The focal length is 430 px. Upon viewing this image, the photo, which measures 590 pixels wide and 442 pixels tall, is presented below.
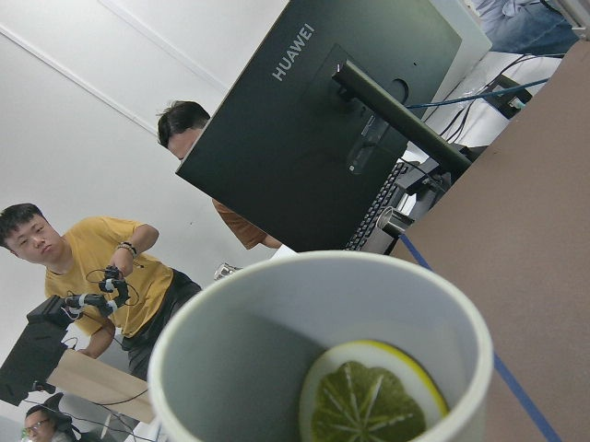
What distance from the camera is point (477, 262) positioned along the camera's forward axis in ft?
1.733

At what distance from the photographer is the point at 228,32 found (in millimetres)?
2289

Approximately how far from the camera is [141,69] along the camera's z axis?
2266 millimetres

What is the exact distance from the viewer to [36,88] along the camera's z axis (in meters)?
2.200

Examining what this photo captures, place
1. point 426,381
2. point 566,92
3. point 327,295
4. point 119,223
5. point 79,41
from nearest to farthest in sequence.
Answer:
1. point 426,381
2. point 327,295
3. point 566,92
4. point 119,223
5. point 79,41

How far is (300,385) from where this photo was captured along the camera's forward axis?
15.9 cm

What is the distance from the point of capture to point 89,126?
2308mm

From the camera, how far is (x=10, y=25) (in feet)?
6.849

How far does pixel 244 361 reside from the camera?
147 mm

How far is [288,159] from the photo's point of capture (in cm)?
71.0

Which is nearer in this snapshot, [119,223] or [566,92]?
[566,92]

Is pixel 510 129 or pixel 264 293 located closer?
pixel 264 293

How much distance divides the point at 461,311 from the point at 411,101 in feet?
2.407

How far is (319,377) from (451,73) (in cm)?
101.9

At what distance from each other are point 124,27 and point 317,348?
2.449 meters

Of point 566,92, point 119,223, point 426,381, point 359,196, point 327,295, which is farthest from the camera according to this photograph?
point 119,223

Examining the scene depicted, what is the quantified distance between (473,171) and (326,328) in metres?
0.553

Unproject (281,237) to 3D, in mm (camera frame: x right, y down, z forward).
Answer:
(-23, 30, 727)

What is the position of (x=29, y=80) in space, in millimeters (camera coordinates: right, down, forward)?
(-1366, -716, 2181)

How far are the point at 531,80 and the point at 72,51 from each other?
218.6 cm

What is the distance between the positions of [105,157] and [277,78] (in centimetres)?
198.2

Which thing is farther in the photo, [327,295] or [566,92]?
[566,92]

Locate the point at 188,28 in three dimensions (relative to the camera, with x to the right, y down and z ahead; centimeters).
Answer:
(-56.4, -101.2, 224.5)
